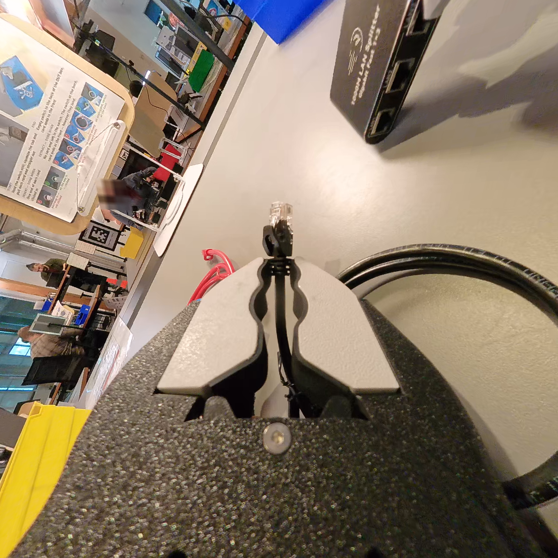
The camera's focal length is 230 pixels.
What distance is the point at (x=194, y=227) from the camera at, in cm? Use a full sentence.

Relative to the camera, the point at (x=194, y=227) sits at a depth of 41.2 centimetres.

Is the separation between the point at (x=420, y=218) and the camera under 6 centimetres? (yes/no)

no

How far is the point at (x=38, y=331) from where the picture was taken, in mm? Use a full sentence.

In camera coordinates, the point at (x=38, y=331) has a depth of 2933 millimetres.

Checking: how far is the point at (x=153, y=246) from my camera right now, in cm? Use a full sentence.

The camera is separated from the point at (x=153, y=246) by 60.1 centimetres.

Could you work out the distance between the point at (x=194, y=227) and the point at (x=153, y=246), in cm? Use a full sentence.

As the crow flies, the point at (x=194, y=227) to the point at (x=153, y=246) is 25.6 centimetres.

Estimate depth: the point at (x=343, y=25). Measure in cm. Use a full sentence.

The range from the camera to the point at (x=343, y=25) is 13.8 centimetres.

